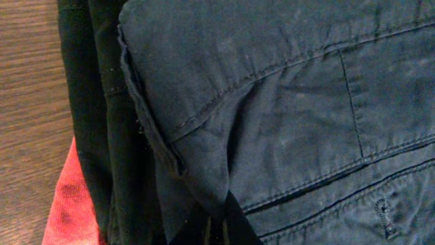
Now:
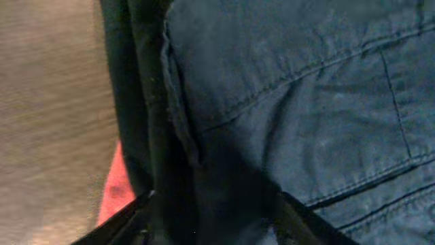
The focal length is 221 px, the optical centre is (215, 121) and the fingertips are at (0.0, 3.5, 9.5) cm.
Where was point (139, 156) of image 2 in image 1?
[96, 150]
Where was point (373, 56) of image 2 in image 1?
[333, 59]
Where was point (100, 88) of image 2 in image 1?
[52, 75]
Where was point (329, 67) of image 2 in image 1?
[292, 67]
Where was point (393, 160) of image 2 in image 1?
[347, 159]
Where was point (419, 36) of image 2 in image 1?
[374, 43]
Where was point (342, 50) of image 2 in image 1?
[305, 51]
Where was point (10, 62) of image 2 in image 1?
out of view
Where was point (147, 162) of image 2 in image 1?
[103, 157]
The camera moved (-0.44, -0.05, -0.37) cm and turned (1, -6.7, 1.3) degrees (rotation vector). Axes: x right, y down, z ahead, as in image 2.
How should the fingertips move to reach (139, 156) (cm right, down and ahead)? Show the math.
Same point in image 1: (96, 150)
Lens distortion: small, but the point shifts too little to triangulate reliably
Depth by eye ≈ 10.7 cm
Right of the camera = (x - centre x) * depth / focal length = (139 - 215) * 10.7 / 221 = -3.7 cm
Down from the camera = (y - centre y) * depth / focal length = (156 - 121) * 10.7 / 221 = 1.7 cm
Offset = (right, down, depth) - fingertips = (-3.7, 1.7, 10.7) - (0.0, 3.5, 9.5) = (-3.7, -1.8, 1.2) cm
Between the fingers? no
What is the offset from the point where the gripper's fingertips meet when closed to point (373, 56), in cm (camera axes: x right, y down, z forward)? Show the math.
Same point in image 1: (333, 59)
Lens distortion: small
Without the rotation = (333, 59) rotated by (-1, 6.7, -1.3) degrees = (366, 56)
Disparity in x = 366 - 373 = -7 px, too small to triangulate
Depth by eye ≈ 10.2 cm
Right of the camera = (x - centre x) * depth / focal length = (373 - 215) * 10.2 / 221 = 7.3 cm
Down from the camera = (y - centre y) * depth / focal length = (56 - 121) * 10.2 / 221 = -3.0 cm
Offset = (right, down, depth) - fingertips = (7.3, -3.0, 10.2) - (0.0, 3.5, 9.5) = (7.3, -6.5, 0.7) cm
Between the fingers? no
